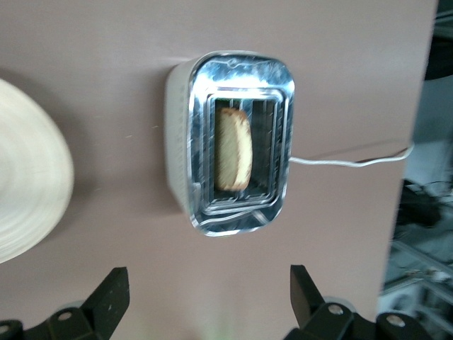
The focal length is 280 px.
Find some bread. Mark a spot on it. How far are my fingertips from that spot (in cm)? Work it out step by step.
Where the fingertips would meet: pixel (210, 270), depth ≈ 16.4 cm
Bread: pixel (233, 151), depth ≈ 33.7 cm
Forward = object depth − fingertip depth = 33.7 − 16.4 = 17.3 cm
Right of the fingertips ≈ 1.8 cm
Down from the fingertips ≈ -8.3 cm
Straight-line distance = √(forward² + right² + down²) = √(17.3² + 1.8² + (-8.3)²) = 19.3 cm
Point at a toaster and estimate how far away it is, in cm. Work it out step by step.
Position in the image: (252, 83)
Edges: (229, 51), (229, 234)
Apparent size = 234 − 51 = 183 px
Actual size ≈ 24.7 cm
Distance = focal length × actual size ÷ apparent size = 280 × 24.7 ÷ 183 = 37.8 cm
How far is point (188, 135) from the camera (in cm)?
34.2
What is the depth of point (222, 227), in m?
0.392
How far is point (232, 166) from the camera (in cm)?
34.4
